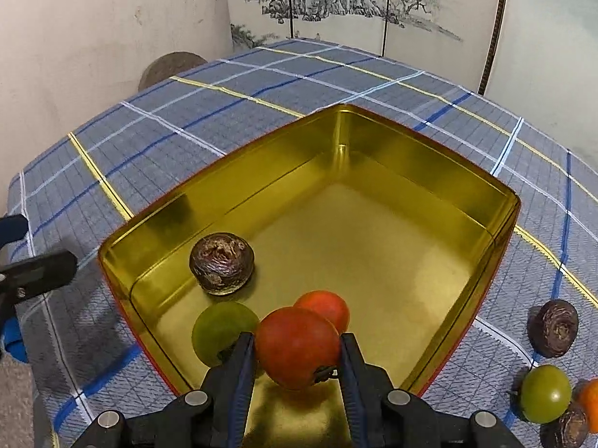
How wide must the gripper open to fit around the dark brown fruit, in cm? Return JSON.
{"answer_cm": 3.8}
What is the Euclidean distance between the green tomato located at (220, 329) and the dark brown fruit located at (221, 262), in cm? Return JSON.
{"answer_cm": 4.6}
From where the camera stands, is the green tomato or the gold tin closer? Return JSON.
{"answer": "green tomato"}
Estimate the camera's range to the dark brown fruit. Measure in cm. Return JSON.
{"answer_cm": 17.1}
